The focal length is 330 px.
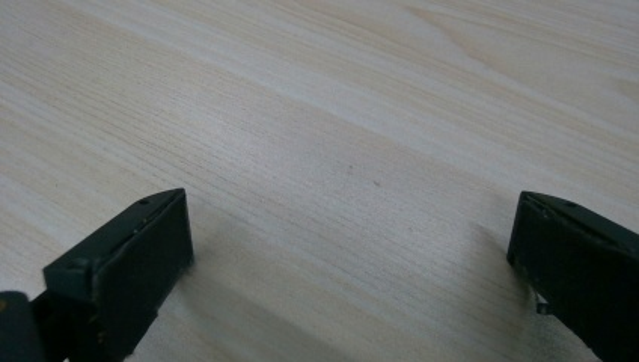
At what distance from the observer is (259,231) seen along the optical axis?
4.01 inches

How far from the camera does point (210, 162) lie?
0.113 metres

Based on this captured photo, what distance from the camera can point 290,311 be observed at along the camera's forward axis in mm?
92

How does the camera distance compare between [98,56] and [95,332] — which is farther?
[98,56]

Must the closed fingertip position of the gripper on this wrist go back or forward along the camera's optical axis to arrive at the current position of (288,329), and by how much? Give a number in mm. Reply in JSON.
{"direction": "back", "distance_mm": 23}

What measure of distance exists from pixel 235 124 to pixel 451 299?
0.299ft

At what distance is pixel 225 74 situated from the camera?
5.15 inches

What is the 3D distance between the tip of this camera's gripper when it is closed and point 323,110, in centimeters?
3.5

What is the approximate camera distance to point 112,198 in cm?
10.7

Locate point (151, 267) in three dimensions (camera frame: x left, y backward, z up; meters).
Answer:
(0.035, -0.068, -0.018)

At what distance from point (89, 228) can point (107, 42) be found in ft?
0.278

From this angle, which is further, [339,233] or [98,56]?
[98,56]

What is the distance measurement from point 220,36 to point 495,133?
0.117m

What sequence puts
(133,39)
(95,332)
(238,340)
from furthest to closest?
(133,39) > (238,340) > (95,332)

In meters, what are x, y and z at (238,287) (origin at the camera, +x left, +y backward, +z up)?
(0.023, -0.094, -0.031)

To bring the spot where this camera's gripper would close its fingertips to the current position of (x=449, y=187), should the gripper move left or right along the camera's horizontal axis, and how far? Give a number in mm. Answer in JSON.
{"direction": "right", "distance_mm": 34}

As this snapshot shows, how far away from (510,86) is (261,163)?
0.101 m

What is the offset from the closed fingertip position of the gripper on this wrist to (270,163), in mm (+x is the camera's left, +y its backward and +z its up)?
(25, 0, 12)

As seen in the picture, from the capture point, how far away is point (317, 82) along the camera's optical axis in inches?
5.06

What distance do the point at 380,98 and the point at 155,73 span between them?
0.090m

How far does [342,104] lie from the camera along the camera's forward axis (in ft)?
0.405

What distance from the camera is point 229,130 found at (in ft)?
0.389

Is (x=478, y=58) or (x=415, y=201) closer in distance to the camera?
(x=415, y=201)

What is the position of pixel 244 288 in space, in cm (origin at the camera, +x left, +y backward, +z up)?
(2.1, -9.4, -3.1)

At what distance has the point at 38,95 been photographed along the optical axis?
12.6 cm

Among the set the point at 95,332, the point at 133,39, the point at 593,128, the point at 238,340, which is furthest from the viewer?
the point at 133,39

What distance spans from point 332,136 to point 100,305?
0.275 ft
